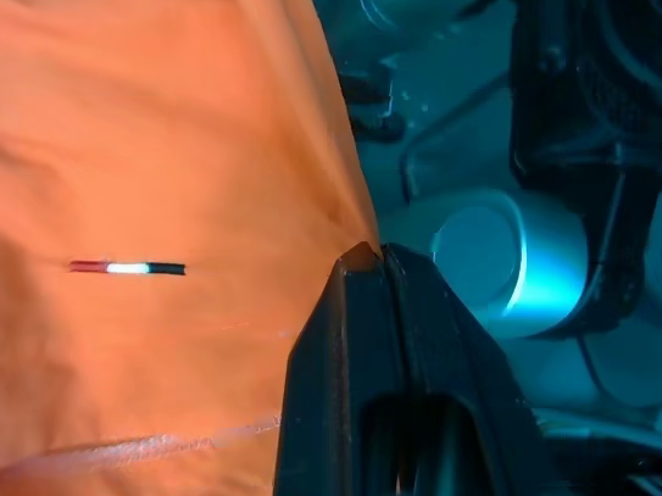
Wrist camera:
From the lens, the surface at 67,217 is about 12.8 cm away.
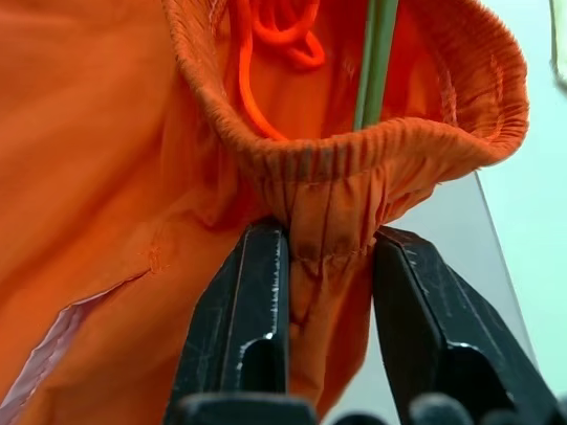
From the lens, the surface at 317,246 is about 8.0 cm away.
